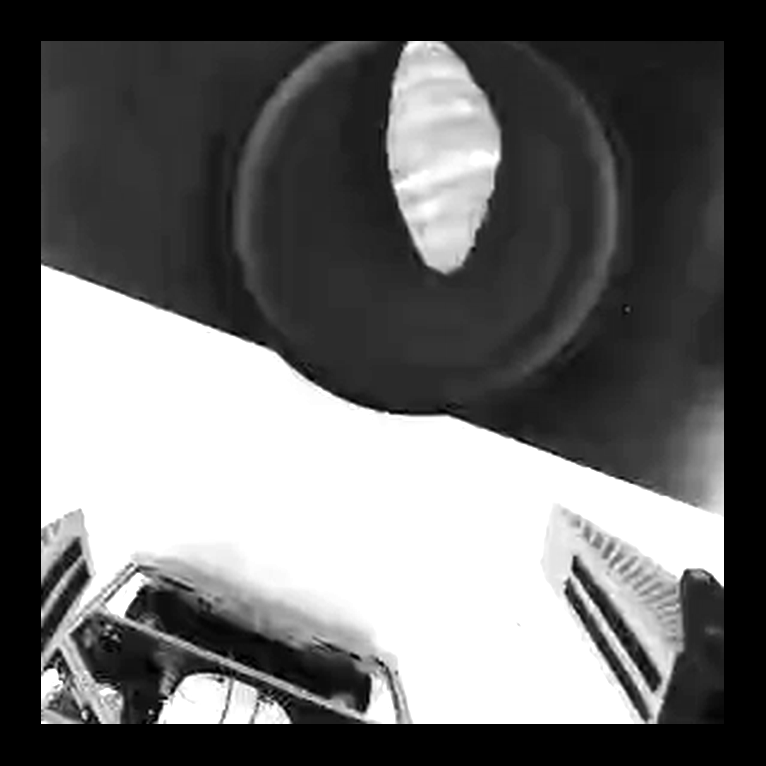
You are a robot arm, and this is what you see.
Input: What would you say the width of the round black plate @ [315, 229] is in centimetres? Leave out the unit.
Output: 24
